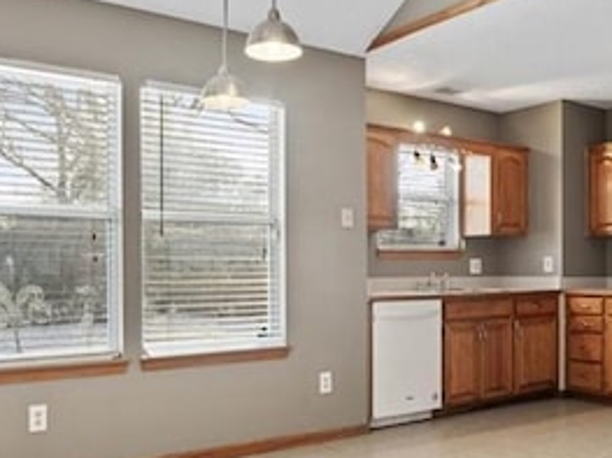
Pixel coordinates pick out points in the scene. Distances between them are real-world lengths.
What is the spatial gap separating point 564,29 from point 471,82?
53.2 inches

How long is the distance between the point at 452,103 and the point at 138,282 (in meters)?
3.63

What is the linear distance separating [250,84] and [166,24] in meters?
0.60

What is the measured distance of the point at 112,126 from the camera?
3.93 m

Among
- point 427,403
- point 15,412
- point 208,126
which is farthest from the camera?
point 427,403

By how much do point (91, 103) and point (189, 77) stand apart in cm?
61

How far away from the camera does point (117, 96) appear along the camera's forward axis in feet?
12.9

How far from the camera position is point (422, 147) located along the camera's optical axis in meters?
5.89

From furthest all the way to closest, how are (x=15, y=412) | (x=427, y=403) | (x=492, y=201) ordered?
(x=492, y=201), (x=427, y=403), (x=15, y=412)

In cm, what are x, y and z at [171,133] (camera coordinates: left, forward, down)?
(77, 413, -54)

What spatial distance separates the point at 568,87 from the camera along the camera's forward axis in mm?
5770

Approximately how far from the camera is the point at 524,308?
579cm

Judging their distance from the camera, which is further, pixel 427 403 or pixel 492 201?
pixel 492 201

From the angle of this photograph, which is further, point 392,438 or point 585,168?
point 585,168

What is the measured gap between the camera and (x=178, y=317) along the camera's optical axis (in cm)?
409

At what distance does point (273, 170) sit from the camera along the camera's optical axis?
4.53 m

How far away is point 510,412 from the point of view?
5.43 m

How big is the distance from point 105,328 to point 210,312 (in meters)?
0.63

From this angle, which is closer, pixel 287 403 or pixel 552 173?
pixel 287 403

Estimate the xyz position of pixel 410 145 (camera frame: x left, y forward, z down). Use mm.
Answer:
(-868, 5821, -678)

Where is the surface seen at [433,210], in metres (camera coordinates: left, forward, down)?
(-1.13, 6.19, -0.15)

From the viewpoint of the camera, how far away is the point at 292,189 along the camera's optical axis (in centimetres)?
455

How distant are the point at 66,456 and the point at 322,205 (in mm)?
2153
